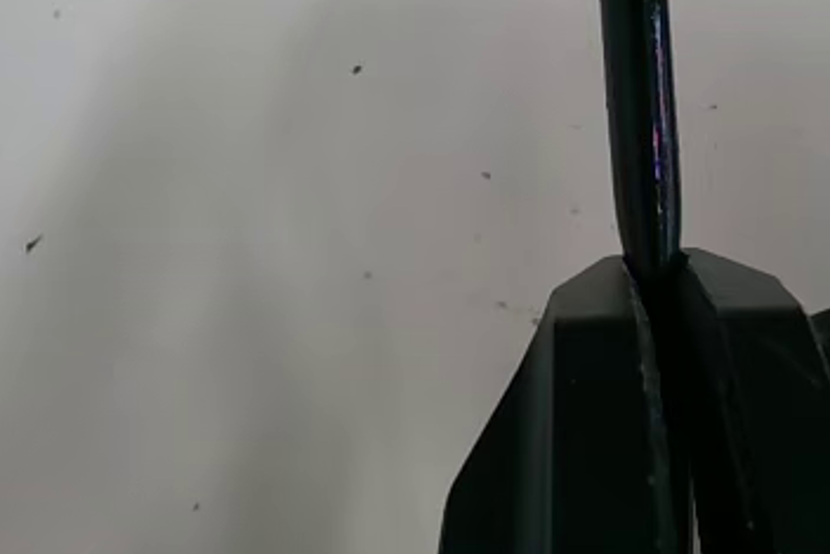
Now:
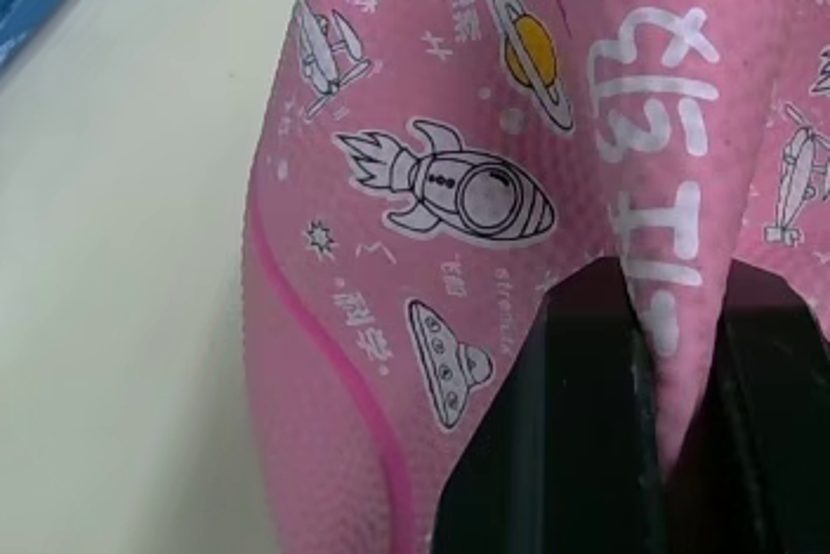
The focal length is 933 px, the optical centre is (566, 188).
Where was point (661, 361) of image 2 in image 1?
moved
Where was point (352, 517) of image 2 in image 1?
out of view
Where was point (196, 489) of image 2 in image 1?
out of view
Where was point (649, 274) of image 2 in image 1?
moved
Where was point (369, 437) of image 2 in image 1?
out of view
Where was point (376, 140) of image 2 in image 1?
out of view
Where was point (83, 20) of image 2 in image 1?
out of view
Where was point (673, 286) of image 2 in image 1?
moved
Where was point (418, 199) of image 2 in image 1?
out of view
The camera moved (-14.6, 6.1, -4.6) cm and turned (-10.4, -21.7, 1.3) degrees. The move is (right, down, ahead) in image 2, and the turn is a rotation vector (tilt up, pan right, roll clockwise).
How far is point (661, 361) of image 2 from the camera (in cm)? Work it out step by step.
Match in image 1: it moved, so can't triangulate
Depth by eye: about 7.0 cm
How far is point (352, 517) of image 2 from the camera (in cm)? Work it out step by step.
Match in image 1: out of view, so can't triangulate
Depth by eye: about 12.3 cm
